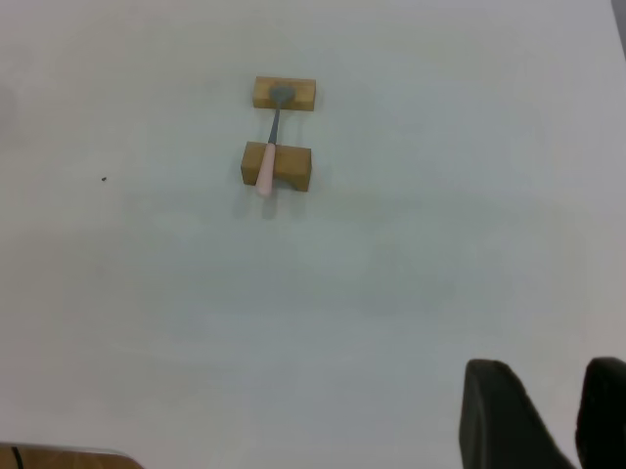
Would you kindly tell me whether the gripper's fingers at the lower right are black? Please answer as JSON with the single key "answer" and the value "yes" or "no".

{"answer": "yes"}

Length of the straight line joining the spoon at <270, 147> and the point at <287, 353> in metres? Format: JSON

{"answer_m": 0.184}

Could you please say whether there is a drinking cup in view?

No, there isn't.

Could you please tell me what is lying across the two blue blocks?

The two blocks are actually brown, and a utensil with a pink handle is lying across them.

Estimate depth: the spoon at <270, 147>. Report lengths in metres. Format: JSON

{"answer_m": 0.532}

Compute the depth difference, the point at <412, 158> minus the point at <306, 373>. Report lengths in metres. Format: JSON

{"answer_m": 0.100}

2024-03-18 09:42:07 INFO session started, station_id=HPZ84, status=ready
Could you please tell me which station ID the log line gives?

The station ID in the log line is HPZ84.

